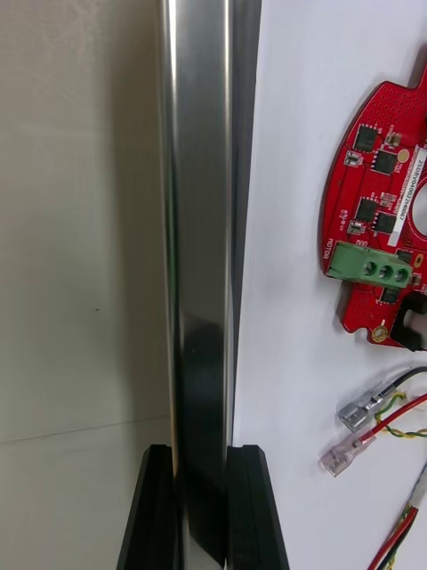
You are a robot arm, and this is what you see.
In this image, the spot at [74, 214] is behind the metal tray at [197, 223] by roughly 35 mm.
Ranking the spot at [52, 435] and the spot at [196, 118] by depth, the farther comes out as the spot at [52, 435].
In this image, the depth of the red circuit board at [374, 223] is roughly 127 mm.
